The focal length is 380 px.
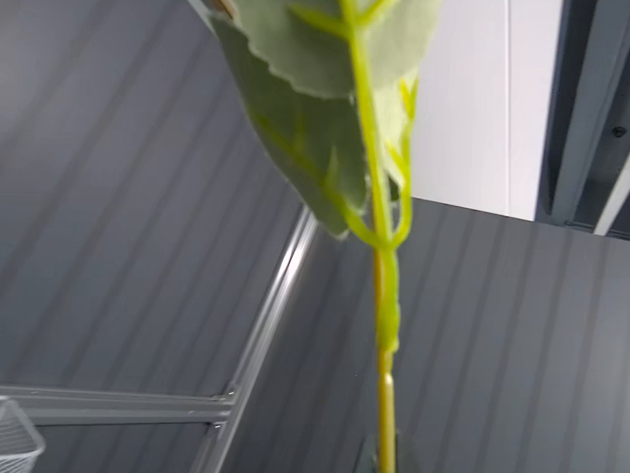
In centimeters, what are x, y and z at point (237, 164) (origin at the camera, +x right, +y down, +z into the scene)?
(-12.2, -11.2, 67.6)

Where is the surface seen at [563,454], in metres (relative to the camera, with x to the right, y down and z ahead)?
(0.365, 0.301, 0.509)

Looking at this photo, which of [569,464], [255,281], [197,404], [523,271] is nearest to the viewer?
[569,464]

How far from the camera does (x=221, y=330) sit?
72.9cm

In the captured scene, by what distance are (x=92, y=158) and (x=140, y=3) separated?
0.18 metres

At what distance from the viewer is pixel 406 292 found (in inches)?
27.48

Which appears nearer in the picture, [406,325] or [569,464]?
[569,464]

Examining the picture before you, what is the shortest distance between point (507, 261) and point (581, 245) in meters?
0.12

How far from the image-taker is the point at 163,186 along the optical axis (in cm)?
57.5

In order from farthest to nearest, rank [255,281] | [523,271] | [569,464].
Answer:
[255,281]
[523,271]
[569,464]

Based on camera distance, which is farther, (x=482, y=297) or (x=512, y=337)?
(x=482, y=297)

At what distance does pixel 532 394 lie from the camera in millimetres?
551

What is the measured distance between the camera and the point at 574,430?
0.51 meters

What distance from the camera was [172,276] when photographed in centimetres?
62.1

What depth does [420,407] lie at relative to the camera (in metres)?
0.62

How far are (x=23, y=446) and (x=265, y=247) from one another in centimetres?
43.8

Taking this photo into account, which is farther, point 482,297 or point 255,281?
point 255,281

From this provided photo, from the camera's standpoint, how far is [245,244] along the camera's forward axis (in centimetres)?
73.2

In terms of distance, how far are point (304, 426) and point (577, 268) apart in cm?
54.3

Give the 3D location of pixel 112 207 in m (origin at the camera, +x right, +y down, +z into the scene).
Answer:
(-0.243, -0.033, 0.530)

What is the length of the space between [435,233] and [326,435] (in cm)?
39.4

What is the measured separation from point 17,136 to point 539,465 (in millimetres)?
745

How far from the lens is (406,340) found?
0.67m
